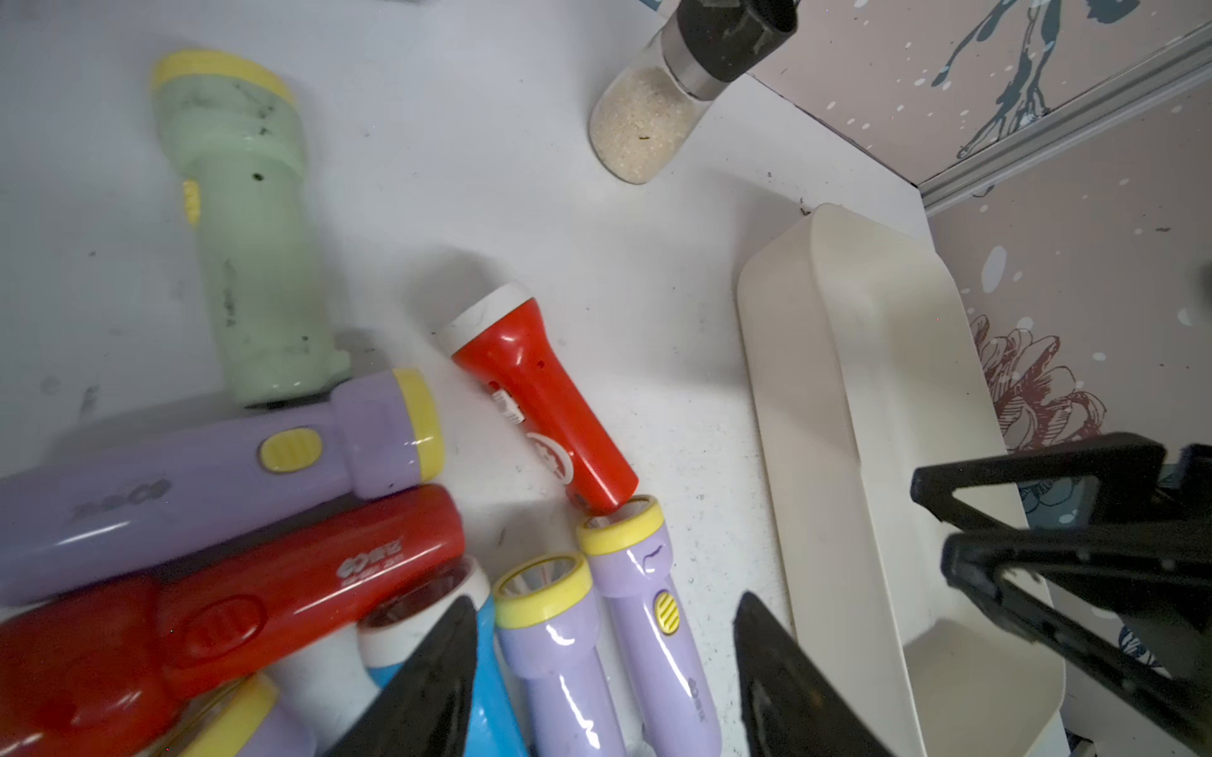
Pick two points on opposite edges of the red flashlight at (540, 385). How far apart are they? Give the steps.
True size ≈ 11.4 cm
Edges: (473, 305), (632, 495)
Size in the image = sqrt((632 - 473)^2 + (495 - 305)^2) = 248 px
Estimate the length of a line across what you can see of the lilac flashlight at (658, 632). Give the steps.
True size ≈ 3.4 cm
Edges: (620, 645), (687, 623)
Size in the image = sqrt((687 - 620)^2 + (645 - 623)^2) = 71 px
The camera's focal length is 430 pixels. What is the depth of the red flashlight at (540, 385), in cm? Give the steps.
Distance from the camera = focal length * true size / size in the image = 430 * 11.4 / 248 = 19.8 cm
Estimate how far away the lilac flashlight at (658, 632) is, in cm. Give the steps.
Distance from the camera = focal length * true size / size in the image = 430 * 3.4 / 71 = 20.6 cm
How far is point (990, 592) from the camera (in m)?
0.136
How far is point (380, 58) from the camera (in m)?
0.236
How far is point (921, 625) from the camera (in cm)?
38.0
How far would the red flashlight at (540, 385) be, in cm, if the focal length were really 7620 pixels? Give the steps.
Distance from the camera = focal length * true size / size in the image = 7620 * 11.4 / 248 = 350.3 cm
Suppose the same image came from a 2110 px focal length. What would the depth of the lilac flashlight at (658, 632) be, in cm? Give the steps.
Distance from the camera = focal length * true size / size in the image = 2110 * 3.4 / 71 = 101.0 cm
